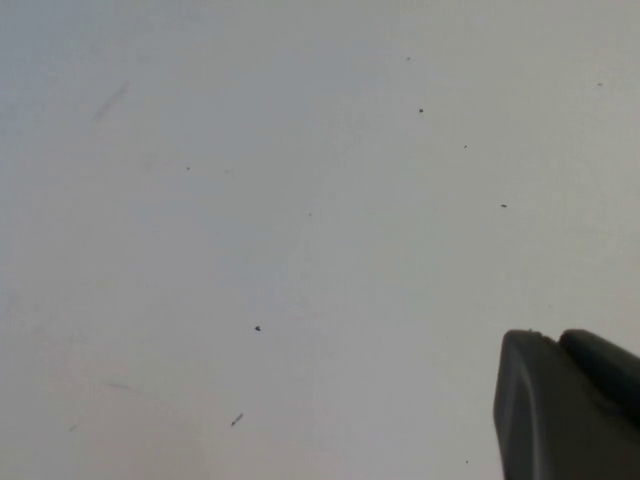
<question>How far off is the spot at x=259, y=357 from whoever took this picture?
A. 50.7 centimeters
B. 27.4 centimeters
C. 14.8 centimeters
D. 93.8 centimeters</question>
<answer>B.</answer>
<question>How far away from the viewer does the spot at x=153, y=156 sit?
A. 57.0 centimeters
B. 24.7 centimeters
C. 37.5 centimeters</question>
<answer>C.</answer>
<question>If you stretched a string from the spot at x=279, y=262 straight to the spot at x=239, y=279, how long would it be?
A. 2.3 centimeters
B. 3.9 centimeters</question>
<answer>A.</answer>
<question>Along the viewing direction, how far away is the spot at x=232, y=220?
A. 33.7 centimeters
B. 19.8 centimeters
C. 57.3 centimeters</question>
<answer>A.</answer>
<question>Looking at this photo, is the spot at x=239, y=279 or the spot at x=136, y=158 farther from where the picture was taken?
A. the spot at x=239, y=279
B. the spot at x=136, y=158</question>
<answer>B.</answer>
<question>I want to know how far the spot at x=631, y=104 is from the camera.
A. 19.4 centimeters
B. 40.0 centimeters
C. 82.8 centimeters</question>
<answer>B.</answer>
<question>How far off is the spot at x=259, y=357 from the spot at x=136, y=158?
A. 16.8 centimeters
B. 8.4 centimeters</question>
<answer>A.</answer>
